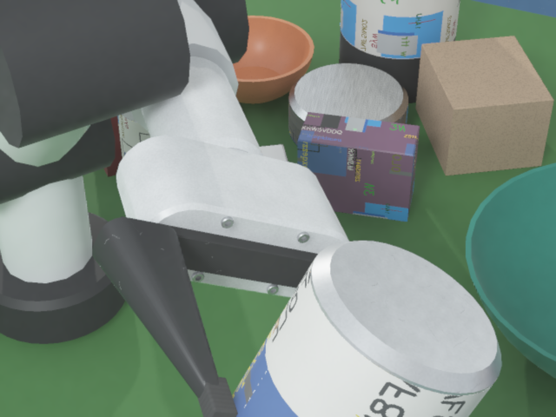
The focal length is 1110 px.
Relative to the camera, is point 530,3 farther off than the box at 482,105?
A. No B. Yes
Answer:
B. Yes
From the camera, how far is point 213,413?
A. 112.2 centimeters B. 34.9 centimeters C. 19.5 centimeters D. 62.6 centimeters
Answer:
B. 34.9 centimeters
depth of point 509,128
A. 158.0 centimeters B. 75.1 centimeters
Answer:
B. 75.1 centimeters
